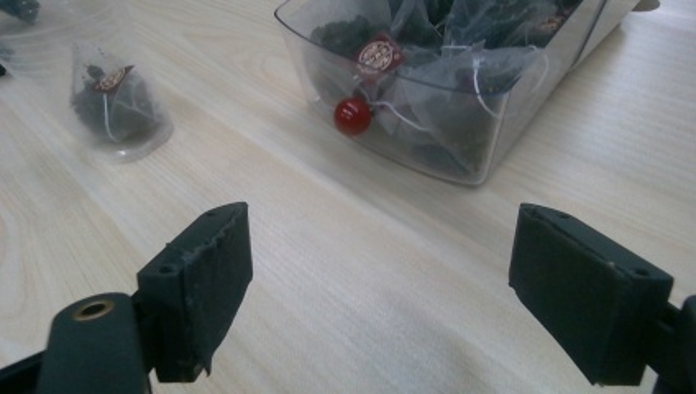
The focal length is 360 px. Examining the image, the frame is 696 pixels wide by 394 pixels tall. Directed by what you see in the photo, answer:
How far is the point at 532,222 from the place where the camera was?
0.280ft

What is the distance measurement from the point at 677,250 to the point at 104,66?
28.9cm

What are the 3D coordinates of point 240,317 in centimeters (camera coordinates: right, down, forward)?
(-4.1, 4.7, 13.8)

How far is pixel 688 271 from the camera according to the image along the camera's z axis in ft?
0.469

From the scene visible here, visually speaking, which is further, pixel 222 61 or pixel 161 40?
pixel 161 40

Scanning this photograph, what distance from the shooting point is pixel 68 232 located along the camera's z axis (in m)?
0.168

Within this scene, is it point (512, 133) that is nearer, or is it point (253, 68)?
point (512, 133)

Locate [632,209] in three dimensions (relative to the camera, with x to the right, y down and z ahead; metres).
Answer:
(0.132, 0.006, 0.163)

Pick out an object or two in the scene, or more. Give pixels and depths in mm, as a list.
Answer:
- tea bag (110, 94): 181 mm
- little red ball (352, 117): 160 mm

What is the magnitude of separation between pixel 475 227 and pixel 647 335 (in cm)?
9.8

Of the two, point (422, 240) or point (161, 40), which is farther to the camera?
point (161, 40)

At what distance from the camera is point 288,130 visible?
20.9 cm

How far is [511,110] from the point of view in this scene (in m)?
0.138

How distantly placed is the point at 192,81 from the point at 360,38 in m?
0.137

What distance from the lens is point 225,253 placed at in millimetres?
79

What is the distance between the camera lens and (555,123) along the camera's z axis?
0.669 ft

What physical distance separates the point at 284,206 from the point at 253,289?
0.044 metres

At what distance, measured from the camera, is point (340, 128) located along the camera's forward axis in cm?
16.4
